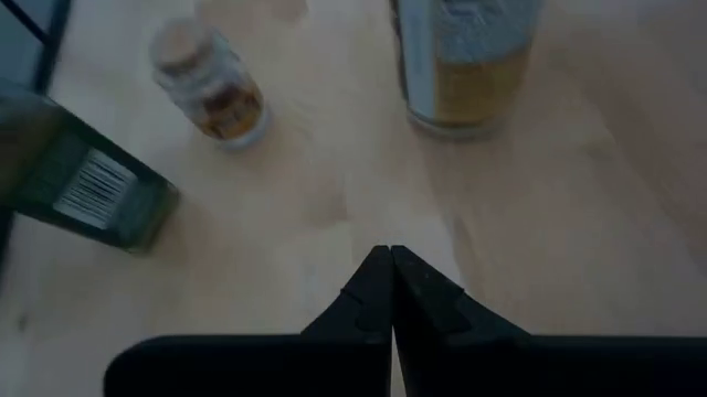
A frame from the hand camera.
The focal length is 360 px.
[request] Going by the photo, to move the green oregano jar at (83, 176) to where the tan-lidded jar at (227, 102) is, would you go right or left?
[reply] right
[request] Given that the green oregano jar at (83, 176) won't move, must the small jar at (210, 88) go left or right to reach it?
[reply] left
[request] To place the tan-lidded jar at (227, 102) at the green oregano jar at (83, 176), would a person move it down or up in the picture?
[reply] down
[request] Would the tan-lidded jar at (227, 102) be too wide for fingers opened to 2 centimetres?
[reply] yes
[request] In image coordinates, must the small jar at (210, 88) move up or down to reach the green oregano jar at (83, 176)?
[reply] down
